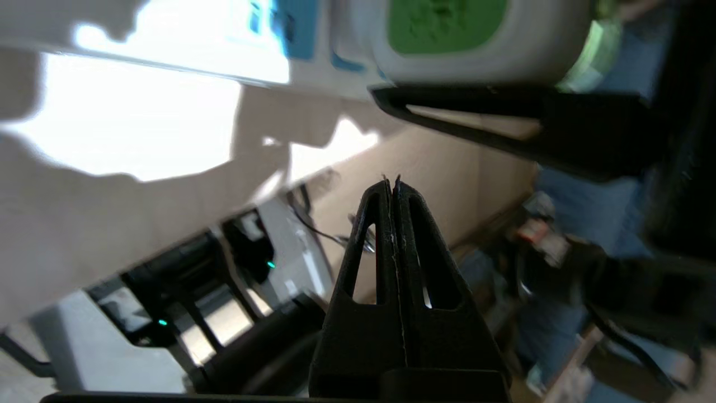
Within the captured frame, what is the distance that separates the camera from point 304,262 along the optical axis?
0.913 m

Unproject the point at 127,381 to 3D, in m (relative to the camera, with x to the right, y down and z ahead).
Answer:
(-0.415, 0.313, 0.649)

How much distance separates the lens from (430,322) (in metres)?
0.080

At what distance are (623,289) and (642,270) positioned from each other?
0.94 inches

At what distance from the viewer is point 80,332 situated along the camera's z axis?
0.564 m

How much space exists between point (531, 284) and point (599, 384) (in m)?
0.776

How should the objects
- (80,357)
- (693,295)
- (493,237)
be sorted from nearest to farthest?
(693,295) < (493,237) < (80,357)

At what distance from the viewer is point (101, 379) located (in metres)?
0.614

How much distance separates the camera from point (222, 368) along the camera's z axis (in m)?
0.345

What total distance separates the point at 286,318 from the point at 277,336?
22mm

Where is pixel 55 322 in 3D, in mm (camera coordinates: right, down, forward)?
(-454, 171, 539)

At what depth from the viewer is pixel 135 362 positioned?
2.125ft

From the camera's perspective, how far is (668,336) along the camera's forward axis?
0.992 feet

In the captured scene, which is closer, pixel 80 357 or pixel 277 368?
pixel 277 368

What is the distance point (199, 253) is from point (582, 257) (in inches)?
24.74

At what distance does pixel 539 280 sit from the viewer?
39.9 centimetres

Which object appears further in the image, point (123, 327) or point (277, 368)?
point (123, 327)

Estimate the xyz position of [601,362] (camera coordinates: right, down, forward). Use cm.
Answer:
(63.8, 40.4, 94.0)

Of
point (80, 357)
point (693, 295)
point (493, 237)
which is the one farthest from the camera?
point (80, 357)

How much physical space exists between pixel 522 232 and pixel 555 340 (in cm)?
91.0

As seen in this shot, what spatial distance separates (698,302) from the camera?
0.950 feet

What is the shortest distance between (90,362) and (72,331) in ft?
0.242

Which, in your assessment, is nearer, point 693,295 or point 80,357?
point 693,295
